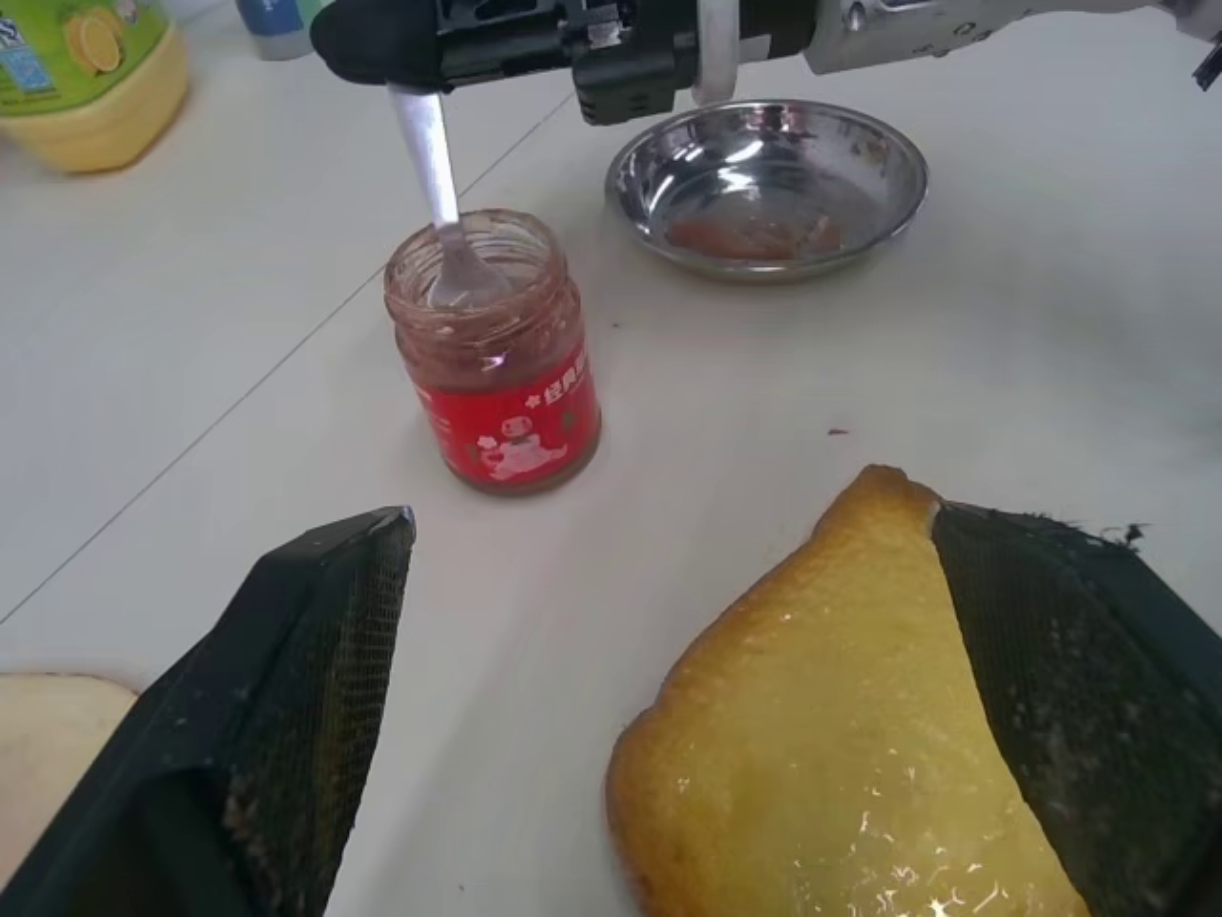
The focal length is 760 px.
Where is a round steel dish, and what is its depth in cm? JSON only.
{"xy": [778, 190], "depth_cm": 35.3}
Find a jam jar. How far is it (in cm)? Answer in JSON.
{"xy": [499, 367], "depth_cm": 21.4}
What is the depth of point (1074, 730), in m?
0.069
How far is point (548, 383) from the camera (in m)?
0.225
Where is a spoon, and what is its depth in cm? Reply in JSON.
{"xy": [464, 281], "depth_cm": 21.4}
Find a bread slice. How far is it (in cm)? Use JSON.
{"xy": [812, 768], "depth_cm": 16.9}
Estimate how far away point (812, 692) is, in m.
0.181
